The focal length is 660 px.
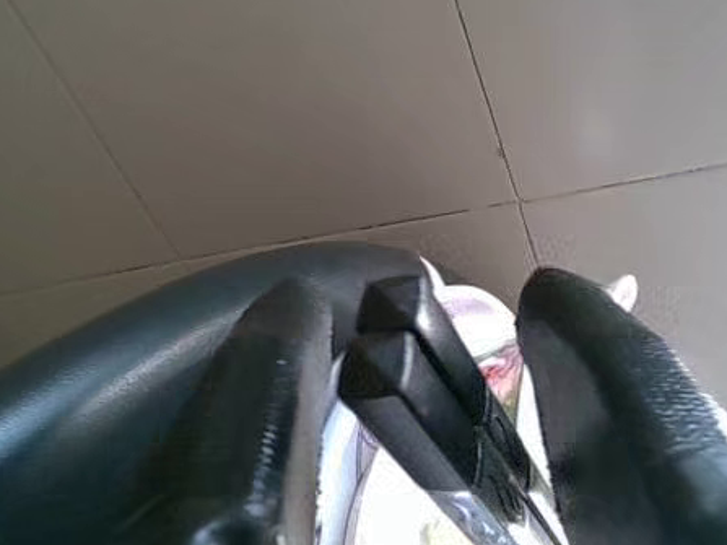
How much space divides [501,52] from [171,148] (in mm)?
220

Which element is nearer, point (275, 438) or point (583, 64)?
point (275, 438)

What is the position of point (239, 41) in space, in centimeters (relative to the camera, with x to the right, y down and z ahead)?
(-6.8, -12.6, 35.6)

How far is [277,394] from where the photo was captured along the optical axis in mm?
70

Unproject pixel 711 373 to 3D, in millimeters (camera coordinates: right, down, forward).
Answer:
(216, 63, 409)

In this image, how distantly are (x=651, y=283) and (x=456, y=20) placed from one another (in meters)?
0.187

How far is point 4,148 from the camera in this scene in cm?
47.4

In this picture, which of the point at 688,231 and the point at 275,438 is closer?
the point at 275,438

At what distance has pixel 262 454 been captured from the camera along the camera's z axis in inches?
2.54

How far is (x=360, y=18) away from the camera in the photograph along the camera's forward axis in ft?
1.076

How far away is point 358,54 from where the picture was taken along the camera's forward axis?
341 millimetres

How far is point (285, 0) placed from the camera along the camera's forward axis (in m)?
0.333

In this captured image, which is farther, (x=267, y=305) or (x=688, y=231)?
(x=688, y=231)

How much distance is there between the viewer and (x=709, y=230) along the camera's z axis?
34.5 cm

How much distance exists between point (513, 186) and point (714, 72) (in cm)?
11.2

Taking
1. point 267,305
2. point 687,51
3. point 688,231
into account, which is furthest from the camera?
point 688,231

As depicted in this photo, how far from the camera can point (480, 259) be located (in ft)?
1.323

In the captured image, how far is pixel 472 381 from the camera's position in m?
0.099

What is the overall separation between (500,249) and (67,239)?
338 mm

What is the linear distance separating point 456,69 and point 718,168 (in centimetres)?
13.9

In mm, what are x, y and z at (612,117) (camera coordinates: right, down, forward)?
(123, -76, 322)

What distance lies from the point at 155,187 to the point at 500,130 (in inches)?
9.47

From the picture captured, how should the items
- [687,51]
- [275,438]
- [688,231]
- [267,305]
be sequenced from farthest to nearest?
[688,231]
[687,51]
[267,305]
[275,438]
